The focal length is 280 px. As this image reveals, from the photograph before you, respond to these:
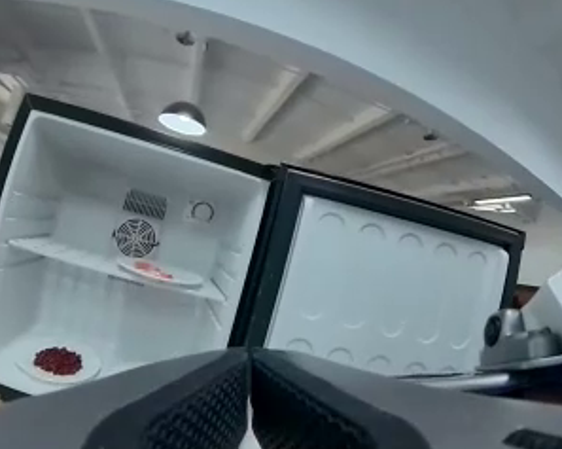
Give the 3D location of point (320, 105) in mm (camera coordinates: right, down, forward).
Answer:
(587, -1674, 3849)

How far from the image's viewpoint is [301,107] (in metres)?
3.944

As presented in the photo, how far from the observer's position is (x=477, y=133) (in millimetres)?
1727

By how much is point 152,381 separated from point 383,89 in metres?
1.795

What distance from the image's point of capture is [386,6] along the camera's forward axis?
1490 mm

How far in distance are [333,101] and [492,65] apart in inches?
85.37

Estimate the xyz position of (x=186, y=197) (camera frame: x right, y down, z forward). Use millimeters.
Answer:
(-199, -55, 580)

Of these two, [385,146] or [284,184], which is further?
[385,146]

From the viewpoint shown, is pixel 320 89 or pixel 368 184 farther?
pixel 320 89

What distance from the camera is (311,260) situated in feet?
1.269

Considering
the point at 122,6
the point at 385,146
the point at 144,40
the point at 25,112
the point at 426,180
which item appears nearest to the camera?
the point at 25,112

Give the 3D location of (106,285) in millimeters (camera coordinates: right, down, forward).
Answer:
(-357, 132, 524)

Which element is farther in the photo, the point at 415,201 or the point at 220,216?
the point at 220,216

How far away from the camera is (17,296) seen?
37.4 cm

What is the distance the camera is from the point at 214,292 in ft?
1.537

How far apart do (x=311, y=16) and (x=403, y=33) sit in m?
0.650

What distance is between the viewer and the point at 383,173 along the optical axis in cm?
482.5

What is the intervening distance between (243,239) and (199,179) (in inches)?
5.41

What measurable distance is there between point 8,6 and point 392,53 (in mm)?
4228

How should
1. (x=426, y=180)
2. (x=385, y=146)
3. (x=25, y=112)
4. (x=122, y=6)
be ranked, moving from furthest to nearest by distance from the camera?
1. (x=426, y=180)
2. (x=385, y=146)
3. (x=122, y=6)
4. (x=25, y=112)

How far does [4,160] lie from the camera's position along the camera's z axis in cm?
28.8

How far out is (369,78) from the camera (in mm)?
1468

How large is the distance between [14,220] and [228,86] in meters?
3.947
